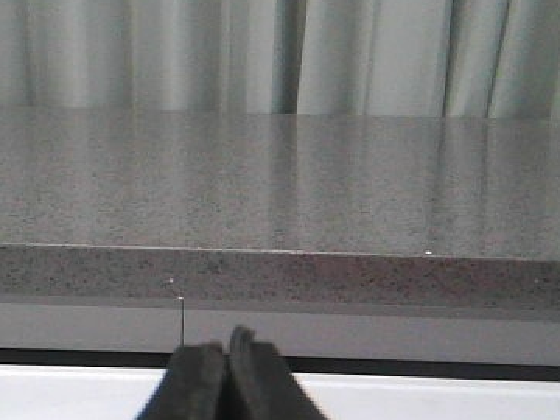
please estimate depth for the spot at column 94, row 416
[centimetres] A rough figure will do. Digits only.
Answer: 51
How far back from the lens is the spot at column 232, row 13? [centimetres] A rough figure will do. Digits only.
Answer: 115
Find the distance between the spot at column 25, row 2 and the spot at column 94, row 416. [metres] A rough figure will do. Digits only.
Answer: 0.82
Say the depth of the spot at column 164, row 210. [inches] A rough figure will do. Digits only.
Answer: 25
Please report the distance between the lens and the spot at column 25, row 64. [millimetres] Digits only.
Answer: 1159
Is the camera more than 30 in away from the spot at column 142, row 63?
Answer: Yes.
